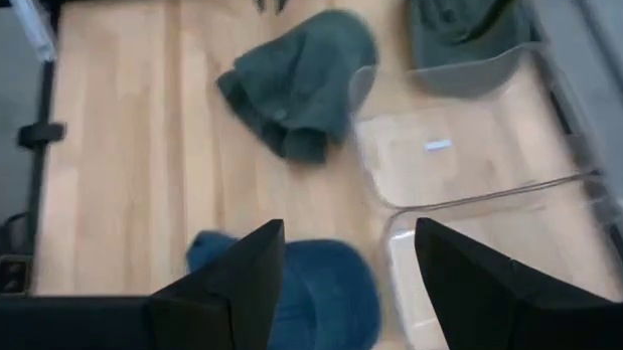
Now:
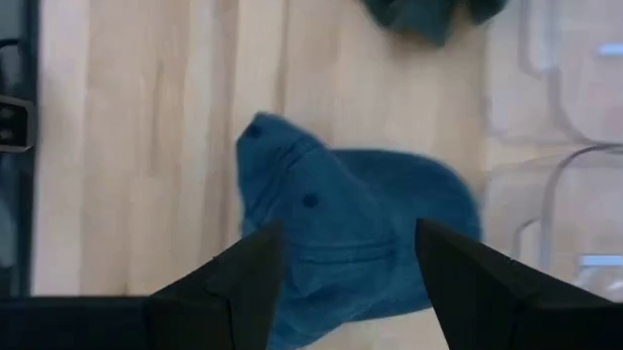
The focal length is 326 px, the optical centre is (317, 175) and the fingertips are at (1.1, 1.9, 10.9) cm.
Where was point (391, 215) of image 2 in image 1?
[305, 286]
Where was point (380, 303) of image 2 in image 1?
out of view
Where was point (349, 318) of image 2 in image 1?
out of view
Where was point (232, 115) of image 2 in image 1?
[187, 238]
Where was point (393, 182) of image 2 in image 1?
[305, 262]
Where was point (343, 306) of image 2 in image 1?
out of view
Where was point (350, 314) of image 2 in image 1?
out of view
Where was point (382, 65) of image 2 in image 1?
[288, 184]
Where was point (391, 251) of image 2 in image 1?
[308, 312]
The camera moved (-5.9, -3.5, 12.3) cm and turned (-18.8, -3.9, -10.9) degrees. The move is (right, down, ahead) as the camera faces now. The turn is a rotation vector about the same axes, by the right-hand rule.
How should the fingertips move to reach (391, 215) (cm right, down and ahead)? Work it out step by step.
Match in image 1: (305, 286)
Lens distortion: small
With the camera's turn undone = (305, 286) rotated by (18.8, 3.9, 10.9) degrees = (318, 174)
Disparity in x = 318 − 391 = -73 px
Pixels from centre = 318 − 317 = 1 px
Depth = (focal length × move right − pixels from centre × move ahead) / disparity = (326 × (-5.9) − 1 × 12.3) / (-73) = (-1923.4 − 12.3) / (-73) = -1935.7 / (-73) = 26.5 cm
Right of the camera = (x − centre x) × depth / focal length = (391 − 317) × 26.5 / 326 = 6.0 cm
Down from the camera = (y − centre y) × depth / focal length = (215 − 175) × 26.5 / 326 = 3.3 cm
Offset = (right, down, depth) − fingertips = (6.0, 3.3, 26.5) − (1.1, 1.9, 10.9) = (4.9, 1.4, 15.6) cm
Between the fingers? no
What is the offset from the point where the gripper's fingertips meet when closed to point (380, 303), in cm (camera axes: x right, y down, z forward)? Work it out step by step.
Match in image 1: out of view, so can't triangulate
Depth by eye ≈ 28.4 cm
Right of the camera = (x − centre x) × depth / focal length = (380 − 317) × 28.4 / 326 = 5.5 cm
Down from the camera = (y − centre y) × depth / focal length = (303 − 175) × 28.4 / 326 = 11.2 cm
Offset = (right, down, depth) − fingertips = (5.5, 11.2, 28.4) − (1.1, 1.9, 10.9) = (4.4, 9.3, 17.5) cm
Between the fingers? no
